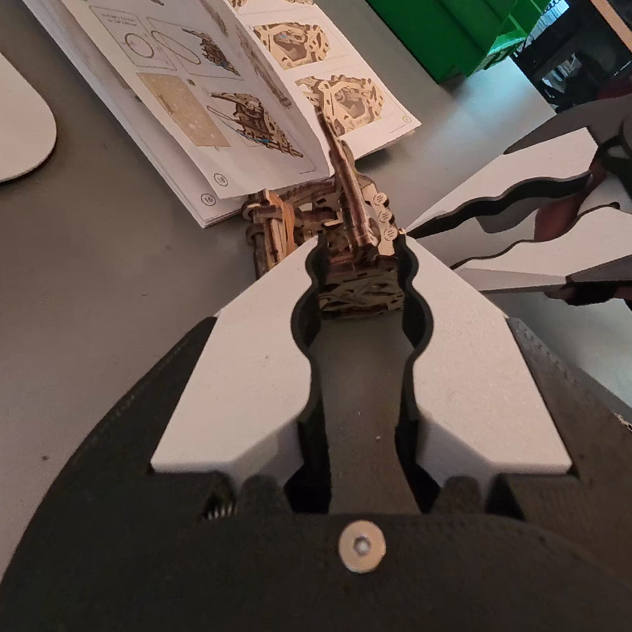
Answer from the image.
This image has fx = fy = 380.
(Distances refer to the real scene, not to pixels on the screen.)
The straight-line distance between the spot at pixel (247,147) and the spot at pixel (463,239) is 16.5 cm.
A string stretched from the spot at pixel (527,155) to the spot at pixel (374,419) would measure 14.7 cm.
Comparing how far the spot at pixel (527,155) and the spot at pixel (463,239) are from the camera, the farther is the spot at pixel (463,239).
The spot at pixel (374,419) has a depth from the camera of 17.7 cm.
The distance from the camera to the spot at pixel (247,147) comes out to 18.5 cm.
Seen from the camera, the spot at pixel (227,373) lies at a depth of 8.3 cm.
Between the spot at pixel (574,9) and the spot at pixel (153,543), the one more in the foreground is the spot at pixel (153,543).
